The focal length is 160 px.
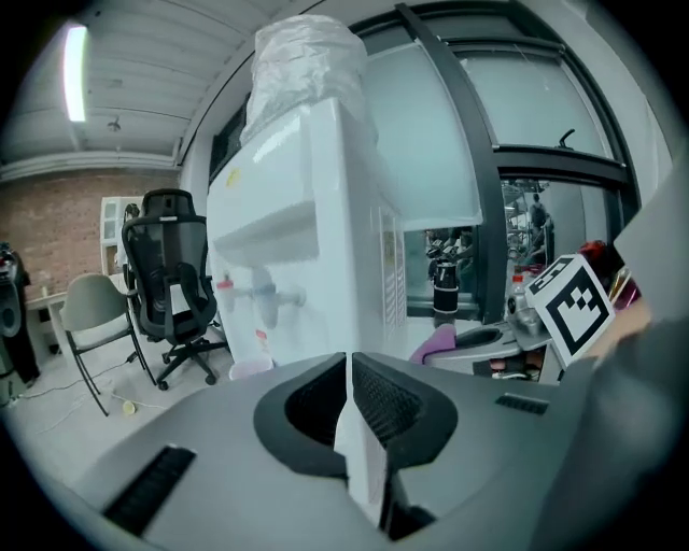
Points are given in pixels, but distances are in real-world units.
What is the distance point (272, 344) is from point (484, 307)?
71.5 centimetres

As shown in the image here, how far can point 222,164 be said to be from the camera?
135.6 cm

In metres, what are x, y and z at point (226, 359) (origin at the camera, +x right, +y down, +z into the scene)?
(-0.924, 0.656, 1.007)

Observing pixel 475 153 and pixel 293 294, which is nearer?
pixel 293 294

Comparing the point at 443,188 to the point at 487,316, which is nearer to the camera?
the point at 487,316

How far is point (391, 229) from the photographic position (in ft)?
0.751

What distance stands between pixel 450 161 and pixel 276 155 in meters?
0.772

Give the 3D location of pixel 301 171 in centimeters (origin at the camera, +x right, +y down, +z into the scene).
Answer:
(-3.7, -8.6, 11.9)

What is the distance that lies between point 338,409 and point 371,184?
203 millimetres

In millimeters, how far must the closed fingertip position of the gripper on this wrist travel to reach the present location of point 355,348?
21

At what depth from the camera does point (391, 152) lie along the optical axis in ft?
2.211

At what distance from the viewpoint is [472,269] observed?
0.657 meters

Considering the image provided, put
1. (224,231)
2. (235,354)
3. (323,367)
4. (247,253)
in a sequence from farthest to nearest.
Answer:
(235,354), (247,253), (224,231), (323,367)

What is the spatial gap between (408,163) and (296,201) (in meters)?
0.776

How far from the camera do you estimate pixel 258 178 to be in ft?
0.469

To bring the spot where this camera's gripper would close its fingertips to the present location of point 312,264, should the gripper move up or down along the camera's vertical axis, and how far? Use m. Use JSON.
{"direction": "up", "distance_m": 0.065}

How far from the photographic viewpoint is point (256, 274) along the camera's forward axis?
5.64 inches

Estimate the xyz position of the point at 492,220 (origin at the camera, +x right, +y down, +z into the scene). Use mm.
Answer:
(548, -208, 471)

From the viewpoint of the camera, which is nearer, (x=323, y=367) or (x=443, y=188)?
(x=323, y=367)

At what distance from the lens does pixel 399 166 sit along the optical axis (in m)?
0.671

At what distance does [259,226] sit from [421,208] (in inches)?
27.75

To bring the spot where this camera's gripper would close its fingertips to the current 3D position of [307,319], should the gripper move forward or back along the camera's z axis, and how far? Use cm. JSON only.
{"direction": "forward", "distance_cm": 8.2}

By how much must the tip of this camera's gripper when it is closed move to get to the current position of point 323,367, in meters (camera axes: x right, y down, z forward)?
(-0.021, 0.000, -0.024)

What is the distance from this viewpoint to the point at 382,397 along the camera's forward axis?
7.4 cm

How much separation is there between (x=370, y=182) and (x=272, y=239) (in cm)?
13.5

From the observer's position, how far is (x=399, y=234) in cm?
29.3

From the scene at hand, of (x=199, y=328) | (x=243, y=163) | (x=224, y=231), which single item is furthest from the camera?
(x=199, y=328)
